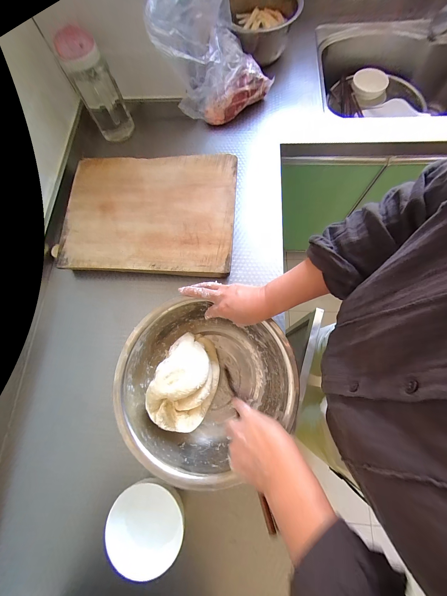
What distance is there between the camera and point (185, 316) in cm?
44.9

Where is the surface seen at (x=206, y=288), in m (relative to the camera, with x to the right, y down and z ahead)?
(-0.029, -0.016, 0.392)

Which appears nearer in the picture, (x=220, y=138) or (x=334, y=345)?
(x=334, y=345)

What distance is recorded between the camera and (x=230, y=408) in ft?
1.412

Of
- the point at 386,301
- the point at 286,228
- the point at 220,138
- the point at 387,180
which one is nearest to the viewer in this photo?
the point at 386,301

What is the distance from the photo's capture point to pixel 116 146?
0.680 metres

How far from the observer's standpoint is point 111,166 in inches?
21.85

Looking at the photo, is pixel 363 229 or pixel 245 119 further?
pixel 245 119

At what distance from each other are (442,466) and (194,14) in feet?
2.526

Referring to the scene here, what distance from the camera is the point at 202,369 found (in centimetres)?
37.4

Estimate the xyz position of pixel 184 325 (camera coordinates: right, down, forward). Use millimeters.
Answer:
(-78, 54, 462)

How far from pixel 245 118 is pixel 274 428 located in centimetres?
77.0

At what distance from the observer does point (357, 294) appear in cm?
26.6

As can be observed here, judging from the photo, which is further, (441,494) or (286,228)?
(286,228)

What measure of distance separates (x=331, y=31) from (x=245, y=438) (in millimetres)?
1181

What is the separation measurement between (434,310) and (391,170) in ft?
2.500

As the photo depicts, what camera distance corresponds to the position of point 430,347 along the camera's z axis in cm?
16.7

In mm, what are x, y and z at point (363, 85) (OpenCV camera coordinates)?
(488, -740, 800)

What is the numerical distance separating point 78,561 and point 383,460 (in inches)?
21.76

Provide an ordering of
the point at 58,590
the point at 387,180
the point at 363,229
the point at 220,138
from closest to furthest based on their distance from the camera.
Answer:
the point at 363,229 → the point at 58,590 → the point at 220,138 → the point at 387,180

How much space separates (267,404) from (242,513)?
180mm

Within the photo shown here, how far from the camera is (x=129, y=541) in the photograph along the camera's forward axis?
1.151 ft

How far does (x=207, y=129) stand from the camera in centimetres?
62.8
